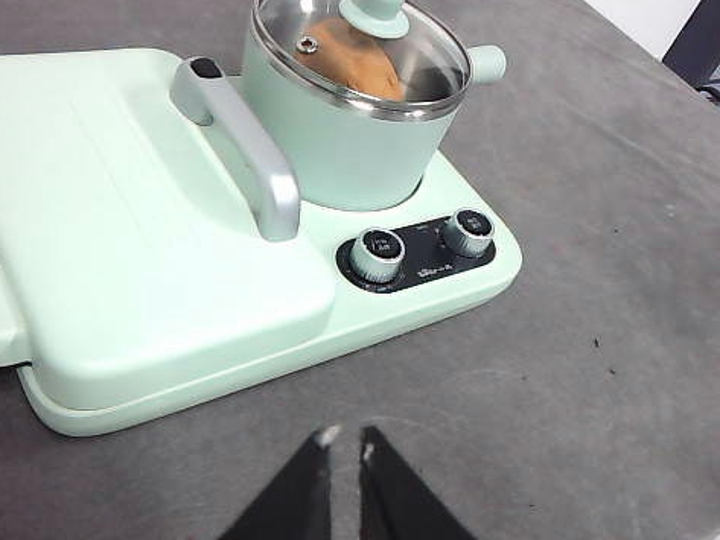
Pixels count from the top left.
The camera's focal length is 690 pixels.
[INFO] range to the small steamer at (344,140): 44cm
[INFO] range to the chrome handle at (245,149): 39cm
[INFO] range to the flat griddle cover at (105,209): 38cm
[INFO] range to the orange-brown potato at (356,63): 47cm
